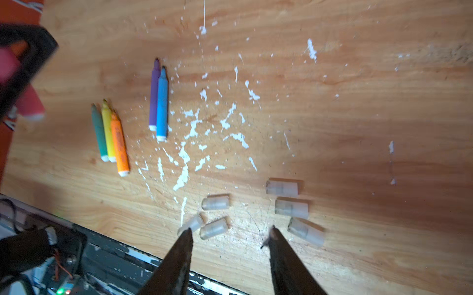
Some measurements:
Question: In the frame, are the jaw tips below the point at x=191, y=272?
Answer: No.

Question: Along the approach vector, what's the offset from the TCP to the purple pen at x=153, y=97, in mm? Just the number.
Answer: 222

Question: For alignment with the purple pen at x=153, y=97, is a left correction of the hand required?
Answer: Yes.

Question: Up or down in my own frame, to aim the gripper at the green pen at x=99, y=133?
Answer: down

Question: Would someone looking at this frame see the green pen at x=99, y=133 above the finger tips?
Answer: Yes.

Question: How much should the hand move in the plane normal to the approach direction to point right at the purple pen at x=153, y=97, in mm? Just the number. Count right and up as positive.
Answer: (-128, 26)

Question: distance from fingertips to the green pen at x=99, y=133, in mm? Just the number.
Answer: 336

